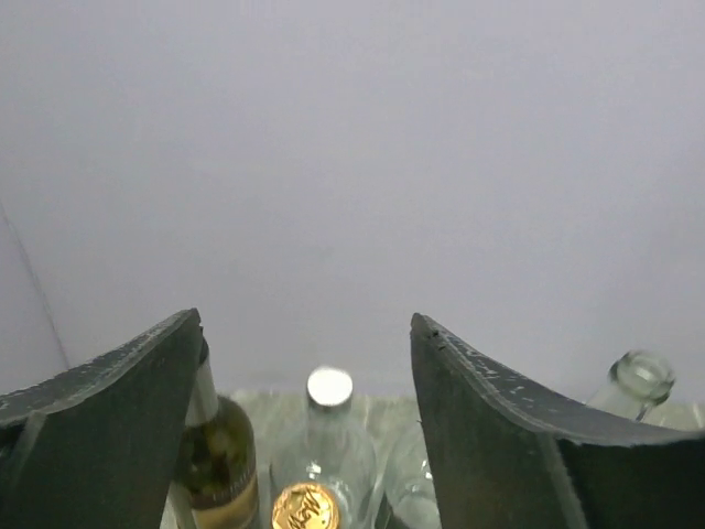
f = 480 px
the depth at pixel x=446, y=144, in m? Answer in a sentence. The camera sees pixel x=446, y=144 at a depth of 0.417 m.
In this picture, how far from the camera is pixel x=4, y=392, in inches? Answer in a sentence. Pixel x=4, y=392 appears at a camera distance of 17.6 in.
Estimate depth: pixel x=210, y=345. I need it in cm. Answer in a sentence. The distance between the lens and pixel x=210, y=345 is 56.6 cm.
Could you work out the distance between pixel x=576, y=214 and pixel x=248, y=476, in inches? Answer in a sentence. Measured point to point, pixel x=576, y=214 and pixel x=248, y=476 are 14.8 in apart.
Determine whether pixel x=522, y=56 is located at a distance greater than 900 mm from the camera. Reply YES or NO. NO
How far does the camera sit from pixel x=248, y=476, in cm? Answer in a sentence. Relative to the camera, pixel x=248, y=476 sits at a depth of 36.0 cm.
